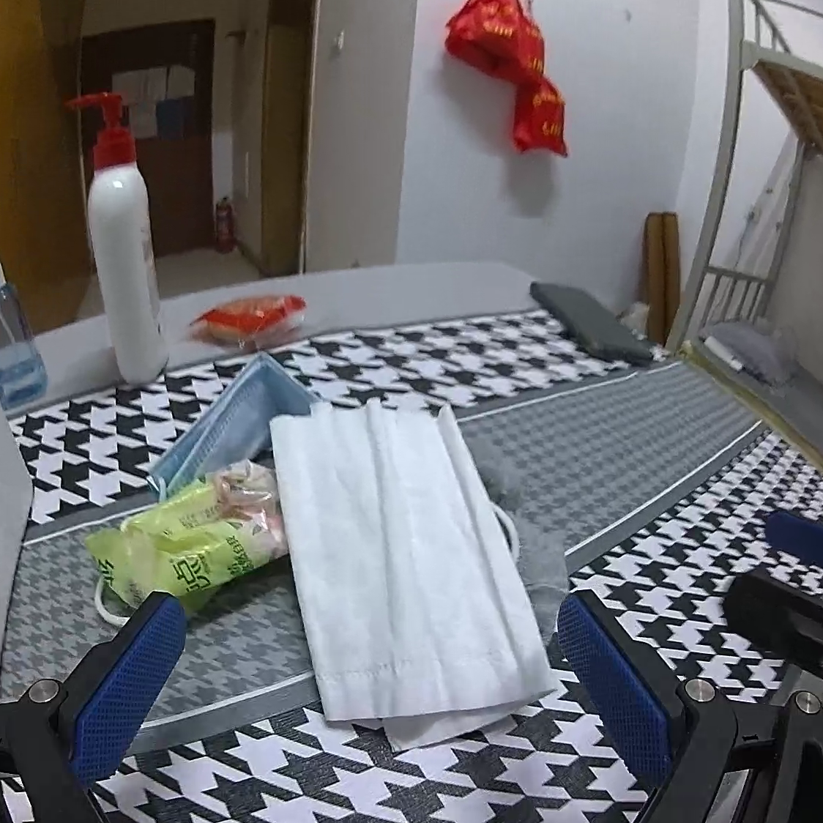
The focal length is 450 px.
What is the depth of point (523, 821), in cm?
10.3
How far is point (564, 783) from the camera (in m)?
0.112
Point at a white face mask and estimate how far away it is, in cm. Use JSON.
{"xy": [422, 629], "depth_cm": 13.2}
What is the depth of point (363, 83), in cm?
110.1
